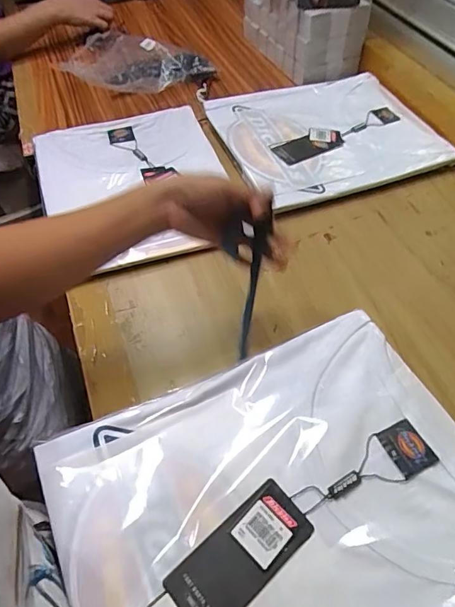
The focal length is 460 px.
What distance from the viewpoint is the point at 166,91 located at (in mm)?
870

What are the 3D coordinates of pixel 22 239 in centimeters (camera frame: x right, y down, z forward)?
(-17.8, -5.6, 39.9)

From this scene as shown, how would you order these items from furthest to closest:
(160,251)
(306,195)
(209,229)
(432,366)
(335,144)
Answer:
1. (335,144)
2. (306,195)
3. (160,251)
4. (432,366)
5. (209,229)

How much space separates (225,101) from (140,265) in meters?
0.386

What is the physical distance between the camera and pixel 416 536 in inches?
13.54

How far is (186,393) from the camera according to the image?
0.416 metres

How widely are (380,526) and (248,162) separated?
20.04 inches

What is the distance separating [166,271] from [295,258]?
0.548ft

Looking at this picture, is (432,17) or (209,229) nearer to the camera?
(209,229)

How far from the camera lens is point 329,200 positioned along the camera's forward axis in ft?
2.165

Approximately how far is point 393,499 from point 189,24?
1076mm

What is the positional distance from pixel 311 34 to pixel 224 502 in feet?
2.568

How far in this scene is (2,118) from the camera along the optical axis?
1110 mm

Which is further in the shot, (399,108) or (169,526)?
(399,108)

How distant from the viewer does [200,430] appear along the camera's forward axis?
1.298 ft

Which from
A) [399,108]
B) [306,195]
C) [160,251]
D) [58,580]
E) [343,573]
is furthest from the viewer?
[399,108]

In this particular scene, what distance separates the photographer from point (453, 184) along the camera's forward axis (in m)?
0.694

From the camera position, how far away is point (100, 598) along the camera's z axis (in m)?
0.315

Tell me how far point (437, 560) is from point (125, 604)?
21.9cm

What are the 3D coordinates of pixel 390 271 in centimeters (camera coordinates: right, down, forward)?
(20.7, -4.1, 58.4)

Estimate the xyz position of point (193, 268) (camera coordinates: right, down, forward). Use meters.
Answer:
(-0.043, -0.045, 0.582)

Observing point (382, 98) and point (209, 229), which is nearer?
point (209, 229)

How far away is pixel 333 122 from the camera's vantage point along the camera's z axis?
2.439 feet
